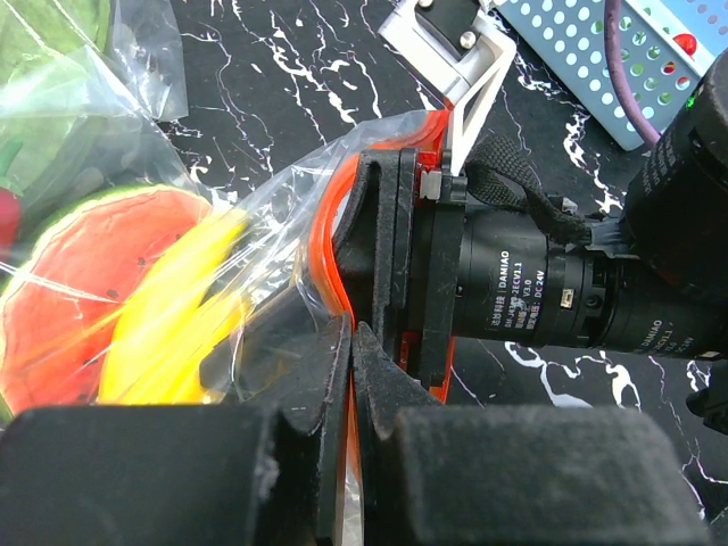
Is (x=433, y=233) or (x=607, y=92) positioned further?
(x=607, y=92)

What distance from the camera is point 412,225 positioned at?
0.143m

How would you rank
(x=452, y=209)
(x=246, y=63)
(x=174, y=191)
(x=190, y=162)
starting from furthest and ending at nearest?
1. (x=246, y=63)
2. (x=190, y=162)
3. (x=174, y=191)
4. (x=452, y=209)

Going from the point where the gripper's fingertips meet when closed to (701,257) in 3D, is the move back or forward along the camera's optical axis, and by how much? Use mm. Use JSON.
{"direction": "back", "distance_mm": 22}

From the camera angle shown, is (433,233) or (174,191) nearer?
(433,233)

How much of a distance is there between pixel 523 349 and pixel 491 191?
15.8 centimetres

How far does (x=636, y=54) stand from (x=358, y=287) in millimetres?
320

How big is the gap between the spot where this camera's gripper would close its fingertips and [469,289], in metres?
0.047

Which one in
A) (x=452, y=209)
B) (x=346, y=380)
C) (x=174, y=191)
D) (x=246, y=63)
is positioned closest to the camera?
(x=346, y=380)

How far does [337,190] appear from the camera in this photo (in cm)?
14.8

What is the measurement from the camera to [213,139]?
0.961 ft

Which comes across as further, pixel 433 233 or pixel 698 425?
pixel 698 425

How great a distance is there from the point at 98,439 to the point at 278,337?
0.140m

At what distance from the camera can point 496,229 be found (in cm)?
16.3

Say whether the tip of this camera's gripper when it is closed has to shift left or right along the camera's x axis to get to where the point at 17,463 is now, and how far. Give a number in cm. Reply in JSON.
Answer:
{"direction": "left", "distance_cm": 2.2}

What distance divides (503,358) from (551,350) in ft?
0.120

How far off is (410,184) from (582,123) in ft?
1.030

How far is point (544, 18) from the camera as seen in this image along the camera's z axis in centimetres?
36.9

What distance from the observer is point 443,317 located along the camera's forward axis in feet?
0.501

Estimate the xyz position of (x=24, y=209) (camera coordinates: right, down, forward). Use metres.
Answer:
(-0.143, -0.029, 0.190)

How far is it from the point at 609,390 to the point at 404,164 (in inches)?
9.69

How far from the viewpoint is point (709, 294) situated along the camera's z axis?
0.137 m

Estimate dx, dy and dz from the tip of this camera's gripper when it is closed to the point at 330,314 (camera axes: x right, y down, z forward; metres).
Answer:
(-0.007, -0.005, 0.008)

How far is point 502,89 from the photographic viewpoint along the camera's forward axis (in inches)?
14.47

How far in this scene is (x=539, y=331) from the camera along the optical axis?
16.8 centimetres

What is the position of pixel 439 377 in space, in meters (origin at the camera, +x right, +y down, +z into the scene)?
(0.030, 0.036, 0.157)

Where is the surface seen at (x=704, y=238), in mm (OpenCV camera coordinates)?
(97, -11, 122)
